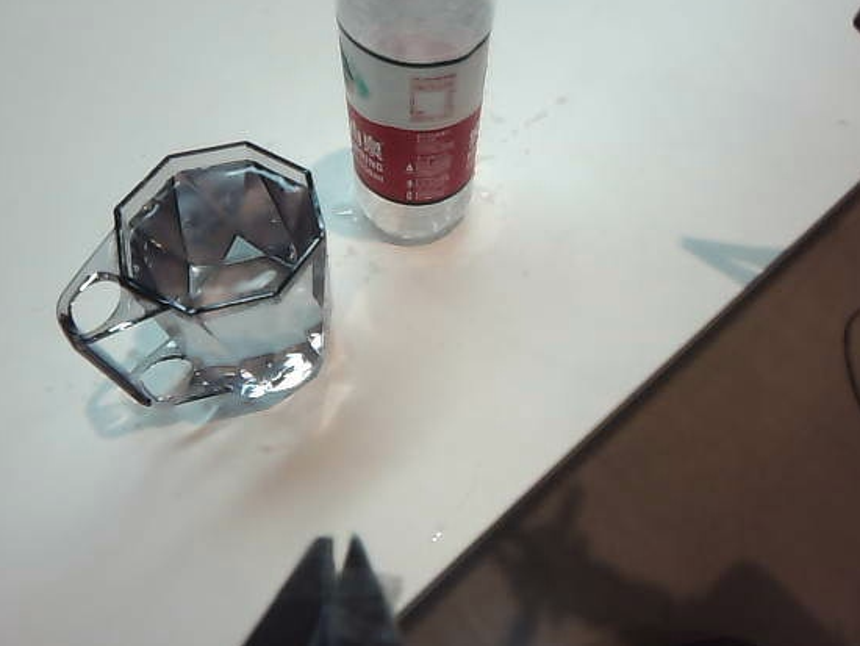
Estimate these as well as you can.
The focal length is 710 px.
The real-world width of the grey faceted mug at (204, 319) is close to 9 centimetres.
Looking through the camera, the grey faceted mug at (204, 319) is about 26 centimetres away.
